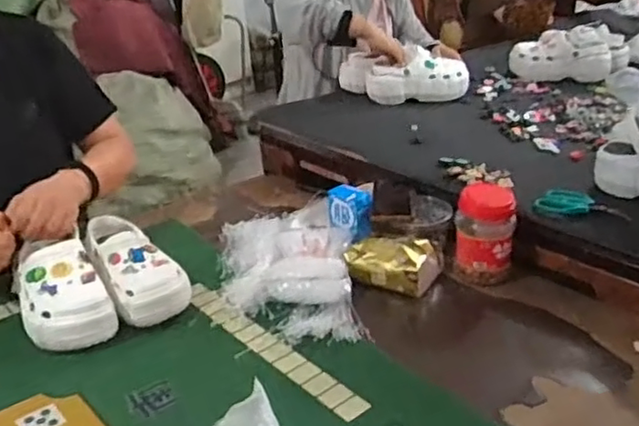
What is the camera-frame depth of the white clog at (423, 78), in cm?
164.9
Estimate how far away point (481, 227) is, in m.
1.01
